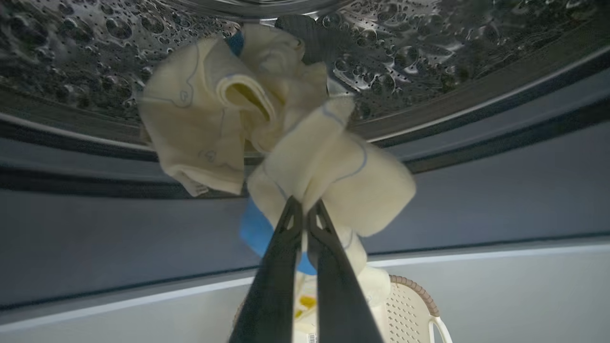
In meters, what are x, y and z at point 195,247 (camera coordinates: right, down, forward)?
(-0.076, 0.056, 0.162)

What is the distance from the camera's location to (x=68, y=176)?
0.135 metres

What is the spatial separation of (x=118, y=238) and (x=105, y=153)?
0.197 ft

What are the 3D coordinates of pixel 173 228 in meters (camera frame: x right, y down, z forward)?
(-0.091, 0.043, 0.159)

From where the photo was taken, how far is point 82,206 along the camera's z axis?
0.435ft

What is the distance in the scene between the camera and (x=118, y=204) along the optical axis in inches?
5.77

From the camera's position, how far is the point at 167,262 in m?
0.151

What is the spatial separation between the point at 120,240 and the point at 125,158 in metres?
0.058

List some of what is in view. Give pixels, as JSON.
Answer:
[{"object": "pale yellow clothes", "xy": [334, 166]}, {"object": "steel drum", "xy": [95, 37]}]

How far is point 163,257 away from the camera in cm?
15.0

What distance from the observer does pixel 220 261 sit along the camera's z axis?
167 mm

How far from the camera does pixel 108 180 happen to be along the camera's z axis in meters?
0.149

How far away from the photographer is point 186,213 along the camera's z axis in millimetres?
167

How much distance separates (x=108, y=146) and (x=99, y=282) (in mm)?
88
